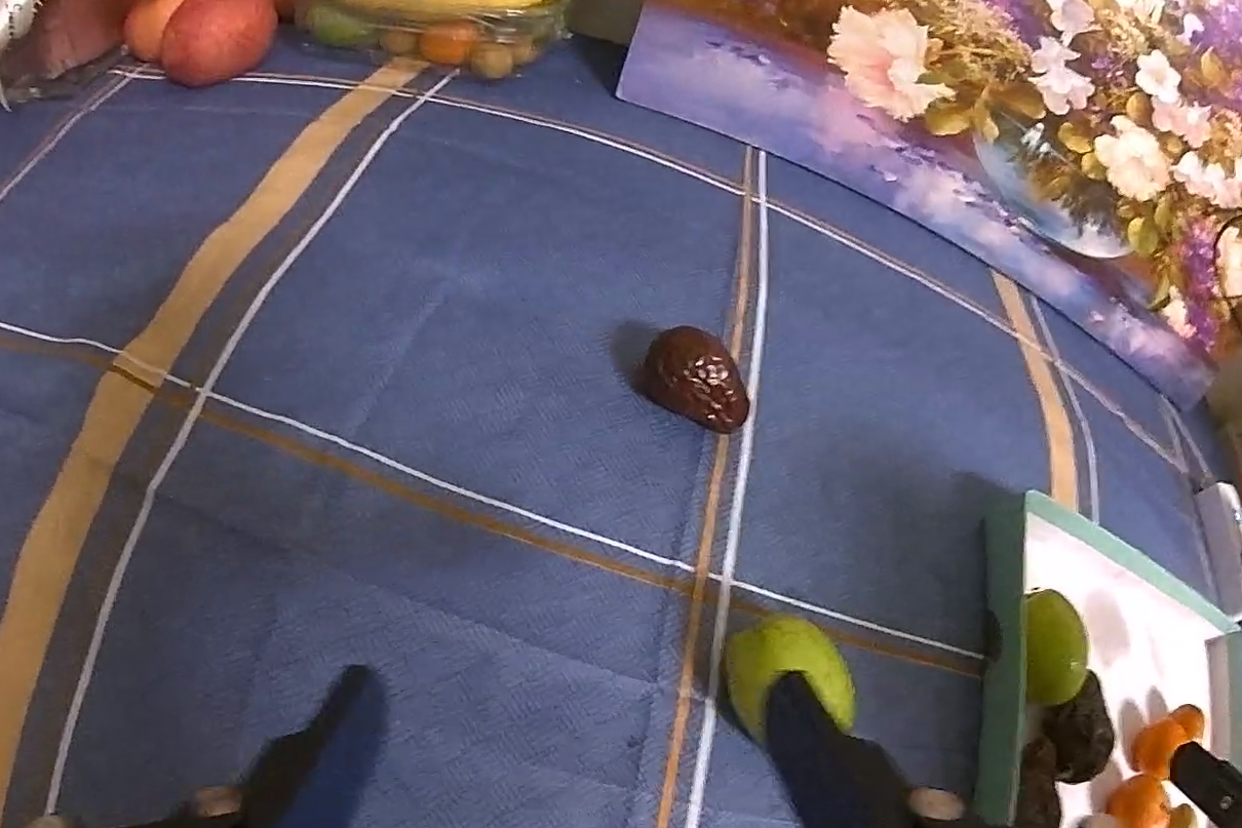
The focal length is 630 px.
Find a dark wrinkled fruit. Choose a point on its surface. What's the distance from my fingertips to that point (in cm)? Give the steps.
Where the fingertips would meet: pixel (566, 667), depth: about 13.1 cm
Dark wrinkled fruit: pixel (698, 378), depth: about 21.5 cm
Forward = object depth - fingertip depth = 21.5 - 13.1 = 8.4 cm
Right of the fingertips: about 4.6 cm
Down from the fingertips: about -7.9 cm
Total distance = sqrt(forward^2 + right^2 + down^2) = sqrt(8.4^2 + 4.6^2 + (-7.9)^2) = 12.4 cm
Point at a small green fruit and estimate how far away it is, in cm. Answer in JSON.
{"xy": [784, 641], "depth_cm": 17.2}
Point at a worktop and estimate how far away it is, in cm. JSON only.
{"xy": [353, 358], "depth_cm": 21.6}
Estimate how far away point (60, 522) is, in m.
0.166
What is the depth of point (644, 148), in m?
0.307
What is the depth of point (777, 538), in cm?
22.1
